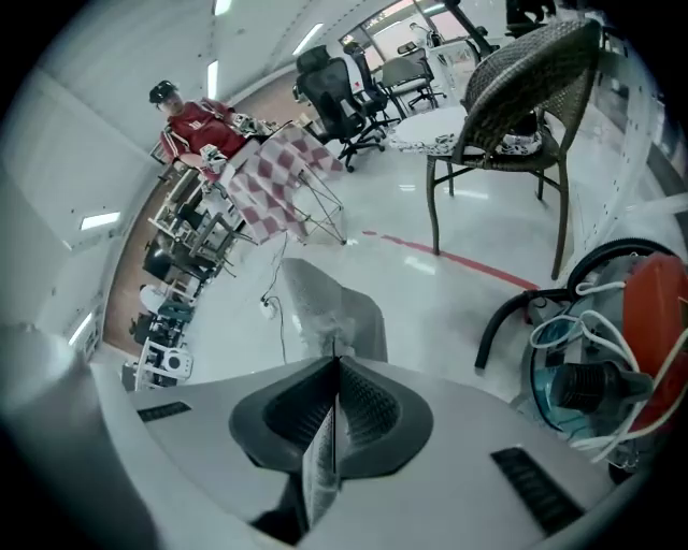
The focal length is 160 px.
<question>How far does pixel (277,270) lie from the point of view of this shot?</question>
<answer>1.29 metres.</answer>
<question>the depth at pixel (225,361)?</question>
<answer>1.14 metres.</answer>
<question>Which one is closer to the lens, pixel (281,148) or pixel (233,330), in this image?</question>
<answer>Pixel (281,148).</answer>
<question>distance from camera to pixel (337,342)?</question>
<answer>0.12 metres.</answer>
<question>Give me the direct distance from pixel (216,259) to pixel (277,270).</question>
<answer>1.35 metres.</answer>
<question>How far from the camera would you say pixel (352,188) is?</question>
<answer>1.26 metres.</answer>
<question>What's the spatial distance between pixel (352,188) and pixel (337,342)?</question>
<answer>1.40 metres.</answer>
